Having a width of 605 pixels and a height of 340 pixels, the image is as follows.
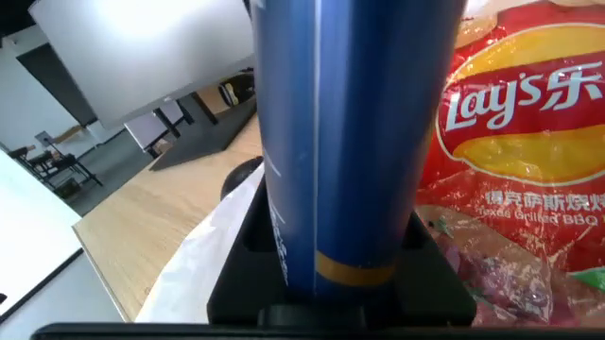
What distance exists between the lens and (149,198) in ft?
1.72

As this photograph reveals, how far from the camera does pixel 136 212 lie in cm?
50.0

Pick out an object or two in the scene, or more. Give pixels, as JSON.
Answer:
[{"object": "blue pouch", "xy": [350, 142]}, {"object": "red chips bag", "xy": [529, 161]}]

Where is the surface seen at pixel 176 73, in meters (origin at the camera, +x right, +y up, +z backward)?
(-0.225, 0.170, -0.542)

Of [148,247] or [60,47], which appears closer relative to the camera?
[148,247]

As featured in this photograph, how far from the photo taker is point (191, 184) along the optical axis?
50.0cm

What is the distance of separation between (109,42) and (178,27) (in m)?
0.20

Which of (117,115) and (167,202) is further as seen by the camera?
(117,115)

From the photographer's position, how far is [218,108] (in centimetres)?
74.9

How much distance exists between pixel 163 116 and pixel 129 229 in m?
0.68

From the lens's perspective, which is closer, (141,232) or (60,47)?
(141,232)

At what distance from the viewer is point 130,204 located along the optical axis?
1.773 feet

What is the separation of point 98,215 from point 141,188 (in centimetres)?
8.4

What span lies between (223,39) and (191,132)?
0.29 meters

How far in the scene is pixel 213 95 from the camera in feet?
2.40

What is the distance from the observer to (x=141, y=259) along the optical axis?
375mm

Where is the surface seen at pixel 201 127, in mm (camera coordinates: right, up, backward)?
(-218, 89, -662)

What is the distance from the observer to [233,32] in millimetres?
447
